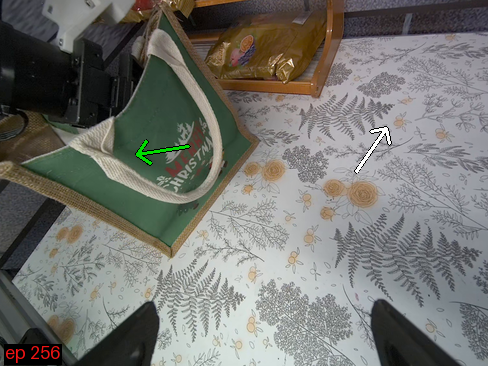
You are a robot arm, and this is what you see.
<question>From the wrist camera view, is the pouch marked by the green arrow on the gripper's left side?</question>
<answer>Yes</answer>
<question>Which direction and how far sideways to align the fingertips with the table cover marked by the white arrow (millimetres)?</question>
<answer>Right: 195 mm</answer>
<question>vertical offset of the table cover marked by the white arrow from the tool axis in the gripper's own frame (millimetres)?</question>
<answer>Up: 14 mm</answer>
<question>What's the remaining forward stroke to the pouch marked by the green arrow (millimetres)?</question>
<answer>Around 155 mm</answer>
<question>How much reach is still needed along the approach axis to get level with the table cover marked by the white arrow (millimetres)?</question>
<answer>Around 290 mm</answer>
